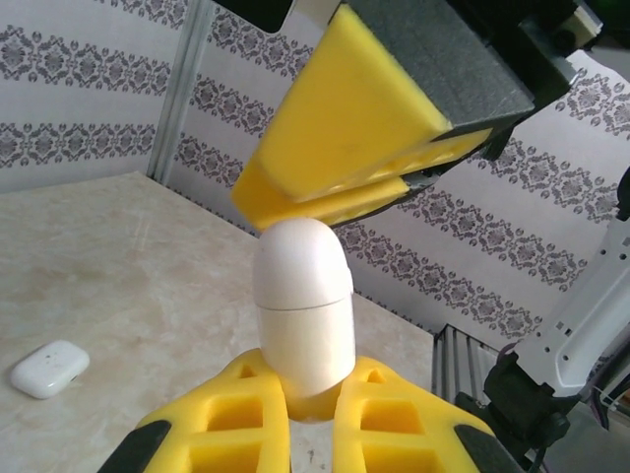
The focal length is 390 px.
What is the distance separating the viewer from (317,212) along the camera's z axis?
0.115 m

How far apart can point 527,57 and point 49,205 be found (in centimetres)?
68.2

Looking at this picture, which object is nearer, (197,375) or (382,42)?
(382,42)

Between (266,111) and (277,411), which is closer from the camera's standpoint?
(277,411)

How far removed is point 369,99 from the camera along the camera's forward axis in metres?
0.080

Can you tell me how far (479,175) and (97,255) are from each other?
0.646 metres

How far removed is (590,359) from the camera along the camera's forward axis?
397 mm

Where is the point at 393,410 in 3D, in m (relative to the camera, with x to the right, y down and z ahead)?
(0.016, 0.031, 0.071)

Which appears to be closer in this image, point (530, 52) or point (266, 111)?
point (530, 52)

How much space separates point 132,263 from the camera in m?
0.562

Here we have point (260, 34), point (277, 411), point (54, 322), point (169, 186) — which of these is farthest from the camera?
point (169, 186)

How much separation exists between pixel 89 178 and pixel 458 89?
806mm

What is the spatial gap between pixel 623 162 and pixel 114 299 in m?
0.801

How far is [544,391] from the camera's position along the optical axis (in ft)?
1.360

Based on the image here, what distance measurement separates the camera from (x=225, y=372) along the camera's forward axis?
7.9cm

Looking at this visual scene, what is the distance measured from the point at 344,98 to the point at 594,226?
76.2 cm

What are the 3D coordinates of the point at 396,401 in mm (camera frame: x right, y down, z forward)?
(16, 29, 70)

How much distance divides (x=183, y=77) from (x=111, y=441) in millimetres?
718

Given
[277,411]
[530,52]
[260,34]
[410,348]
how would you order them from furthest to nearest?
[260,34]
[410,348]
[530,52]
[277,411]

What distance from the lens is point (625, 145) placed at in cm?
62.2

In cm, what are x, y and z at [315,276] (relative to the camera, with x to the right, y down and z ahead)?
(0.1, 0.7, 7.6)

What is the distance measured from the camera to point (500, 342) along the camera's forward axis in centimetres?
77.0

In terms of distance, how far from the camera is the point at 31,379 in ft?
1.100
